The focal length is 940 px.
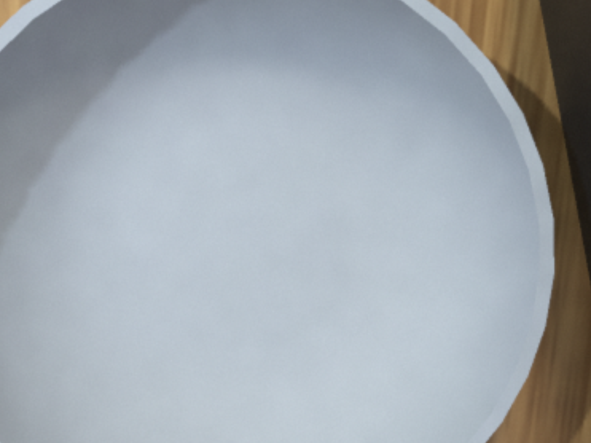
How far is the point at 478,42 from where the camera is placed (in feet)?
0.692

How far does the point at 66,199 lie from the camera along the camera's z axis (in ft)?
0.694

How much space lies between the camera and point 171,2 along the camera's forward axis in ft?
0.632

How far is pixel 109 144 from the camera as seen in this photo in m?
0.211

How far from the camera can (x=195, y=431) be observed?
218 mm

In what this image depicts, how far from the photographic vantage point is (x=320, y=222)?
8.46 inches

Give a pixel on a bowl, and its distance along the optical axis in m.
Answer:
(231, 247), 0.216 m

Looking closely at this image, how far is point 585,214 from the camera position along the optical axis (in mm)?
211

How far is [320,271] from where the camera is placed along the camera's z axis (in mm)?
217

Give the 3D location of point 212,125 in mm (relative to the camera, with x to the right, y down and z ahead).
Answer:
(-18, -22, 211)
